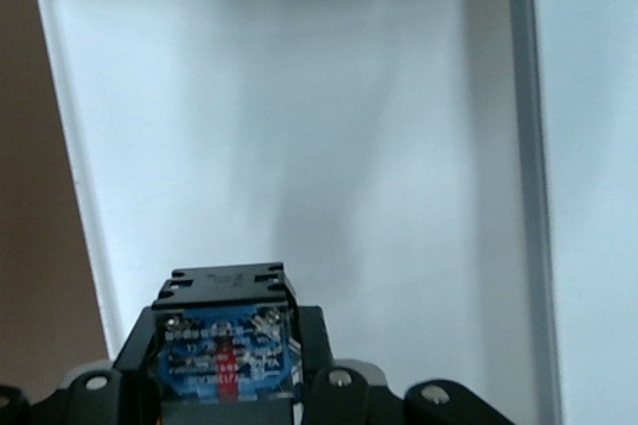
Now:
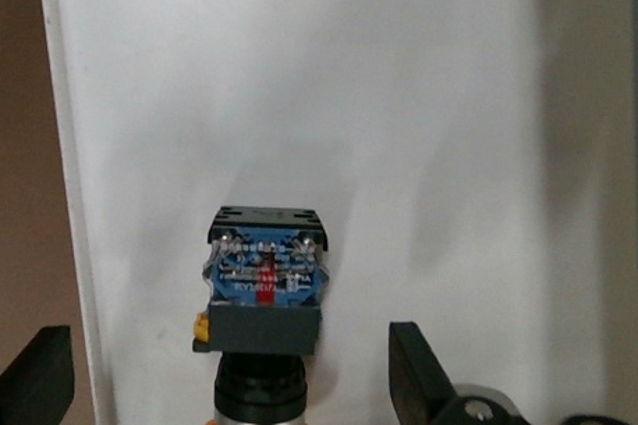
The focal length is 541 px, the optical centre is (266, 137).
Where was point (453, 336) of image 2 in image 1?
hidden
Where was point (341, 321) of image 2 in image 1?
hidden
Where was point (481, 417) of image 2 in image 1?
on the gripper
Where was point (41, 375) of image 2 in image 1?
on the gripper
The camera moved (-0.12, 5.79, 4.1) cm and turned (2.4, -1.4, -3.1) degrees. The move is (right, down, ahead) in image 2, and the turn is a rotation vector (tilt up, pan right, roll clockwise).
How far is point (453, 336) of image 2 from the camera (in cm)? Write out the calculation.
In image 1: hidden, so can't triangulate
Estimated depth ≈ 19.3 cm
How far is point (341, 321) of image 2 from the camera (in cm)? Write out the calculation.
In image 1: hidden, so can't triangulate
Estimated depth ≈ 19.5 cm
